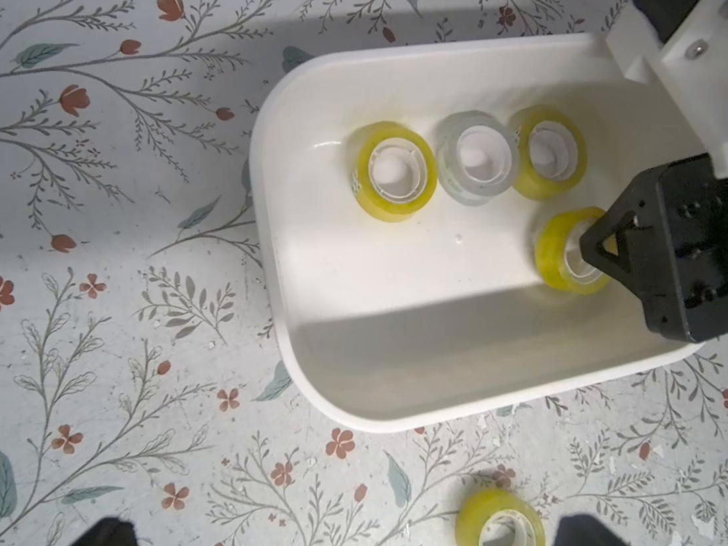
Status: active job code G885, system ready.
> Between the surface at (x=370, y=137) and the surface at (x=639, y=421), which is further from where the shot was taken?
The surface at (x=639, y=421), I'd say.
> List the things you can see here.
White bin, tape rolls, floral-patterned surface, robotic device
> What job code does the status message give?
The job code is G885.
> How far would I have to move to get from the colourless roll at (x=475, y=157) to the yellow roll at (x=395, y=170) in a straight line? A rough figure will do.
5 cm or so.
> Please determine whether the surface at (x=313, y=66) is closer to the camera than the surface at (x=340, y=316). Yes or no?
Yes.
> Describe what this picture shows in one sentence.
A white bin holding several rolls of tape sits on a floral-patterned surface, with a black and white robotic device reaching in from the right and another yellow roll lying outside the bin.
